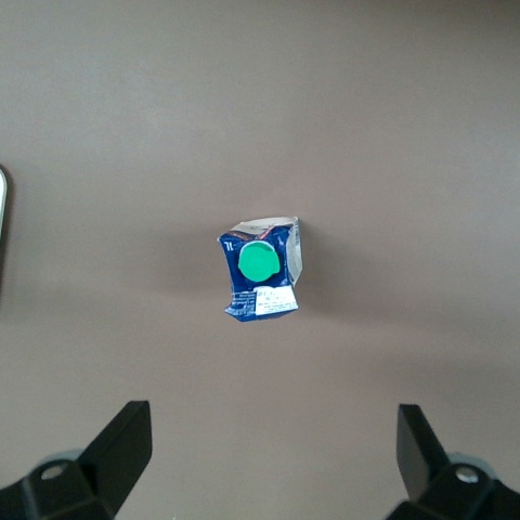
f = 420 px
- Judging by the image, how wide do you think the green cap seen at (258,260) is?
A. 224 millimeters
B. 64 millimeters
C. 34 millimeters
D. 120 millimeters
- C
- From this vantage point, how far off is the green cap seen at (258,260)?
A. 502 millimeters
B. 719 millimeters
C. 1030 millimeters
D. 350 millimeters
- D
